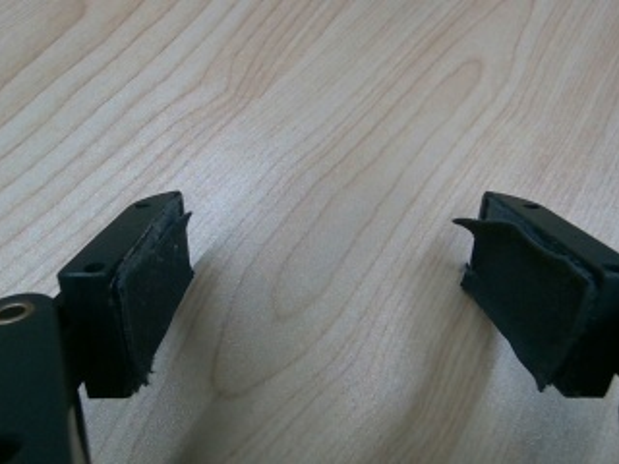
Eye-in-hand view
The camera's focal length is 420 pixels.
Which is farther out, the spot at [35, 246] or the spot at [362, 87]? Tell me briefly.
The spot at [362, 87] is further.

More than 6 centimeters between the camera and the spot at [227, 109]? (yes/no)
yes

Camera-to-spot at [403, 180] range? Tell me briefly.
Roughly 12.4 centimeters.

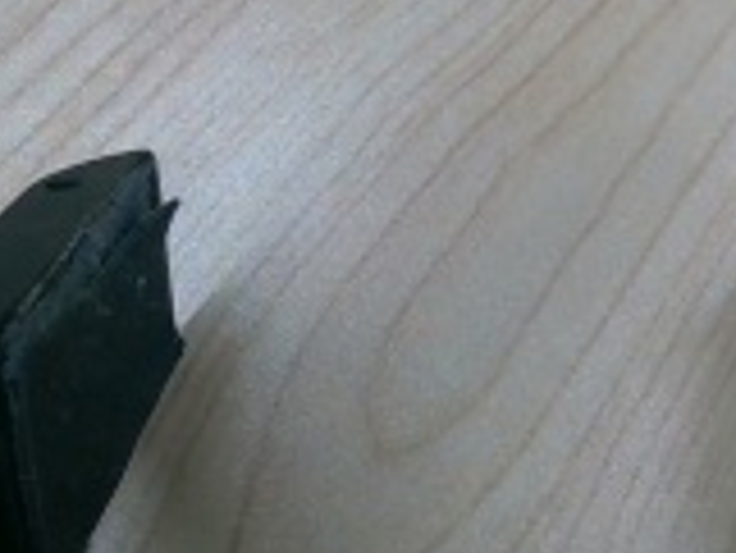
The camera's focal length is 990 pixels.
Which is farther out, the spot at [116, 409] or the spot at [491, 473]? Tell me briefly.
The spot at [491, 473] is further.

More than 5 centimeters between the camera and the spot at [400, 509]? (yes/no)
yes

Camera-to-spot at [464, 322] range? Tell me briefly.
Roughly 11.3 centimeters.

